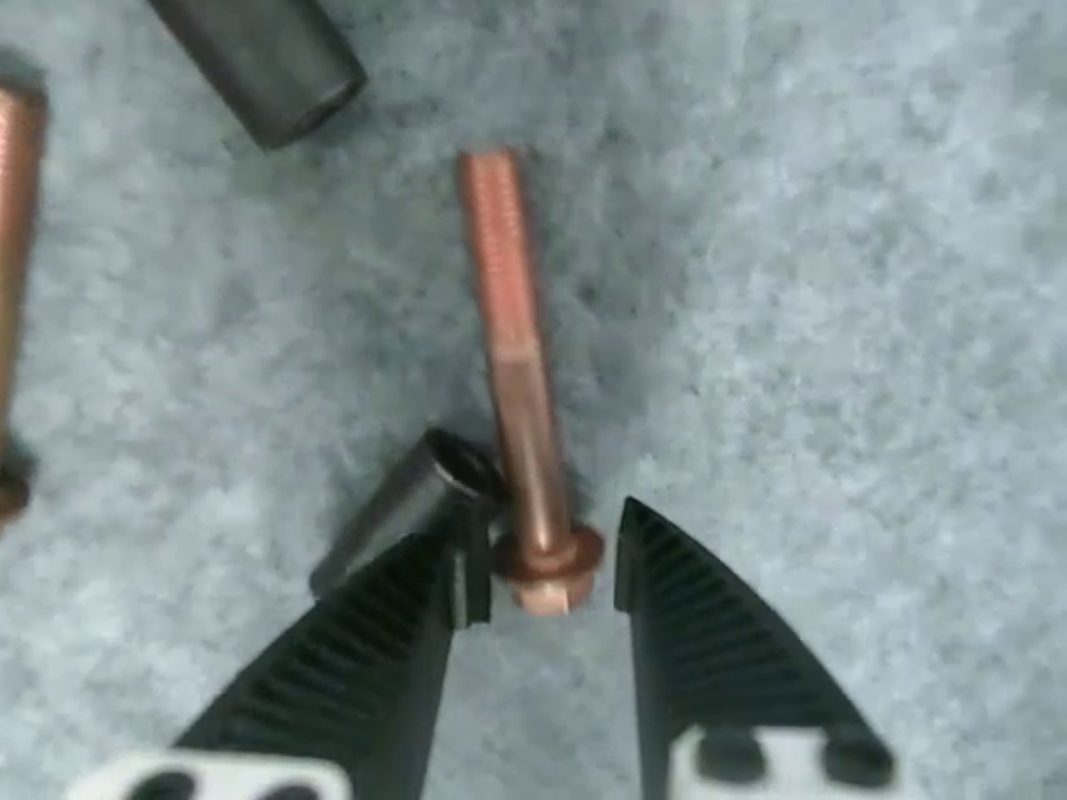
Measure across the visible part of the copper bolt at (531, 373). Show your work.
True size ≈ 7.6 cm
Edges: (508, 149), (556, 613)
Size in the image = √((556 - 508)² + (613 - 149)²) = 466 px
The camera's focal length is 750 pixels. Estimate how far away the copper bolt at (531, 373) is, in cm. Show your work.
Depth = focal length · true size / size in the image = 750 · 7.6 / 466 = 12.2 cm
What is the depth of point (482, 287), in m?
0.118
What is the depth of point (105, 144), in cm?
11.9
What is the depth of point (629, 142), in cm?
11.8
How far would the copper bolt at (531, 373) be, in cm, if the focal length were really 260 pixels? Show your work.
Depth = focal length · true size / size in the image = 260 · 7.6 / 466 = 4.2 cm
